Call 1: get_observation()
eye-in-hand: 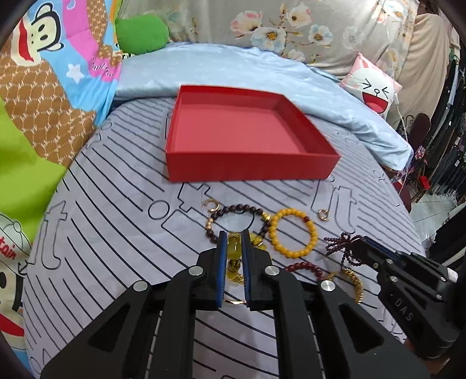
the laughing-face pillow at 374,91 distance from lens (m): 0.725
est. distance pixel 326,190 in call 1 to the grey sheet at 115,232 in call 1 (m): 0.294
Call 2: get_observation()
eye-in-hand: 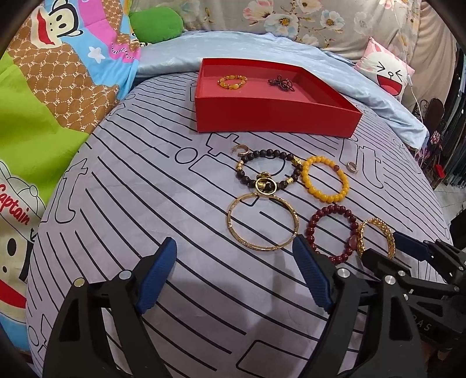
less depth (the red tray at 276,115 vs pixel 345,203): pixel 345,203
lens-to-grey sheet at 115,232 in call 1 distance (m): 0.163
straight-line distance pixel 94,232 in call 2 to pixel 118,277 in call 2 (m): 0.096
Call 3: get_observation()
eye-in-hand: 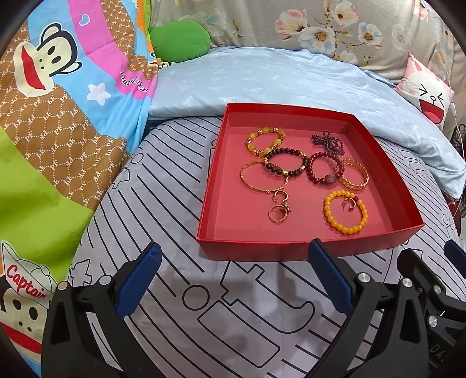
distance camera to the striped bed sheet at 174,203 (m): 0.209
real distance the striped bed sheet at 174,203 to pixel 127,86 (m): 0.379
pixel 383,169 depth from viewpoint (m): 0.190
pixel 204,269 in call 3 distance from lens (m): 0.158
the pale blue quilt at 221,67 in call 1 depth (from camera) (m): 0.516
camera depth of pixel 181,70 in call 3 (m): 0.523
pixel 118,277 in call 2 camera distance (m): 0.064
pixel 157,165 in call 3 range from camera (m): 0.255
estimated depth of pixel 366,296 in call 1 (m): 0.151
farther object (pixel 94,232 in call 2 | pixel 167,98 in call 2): pixel 167,98 in call 2
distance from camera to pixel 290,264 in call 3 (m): 0.155
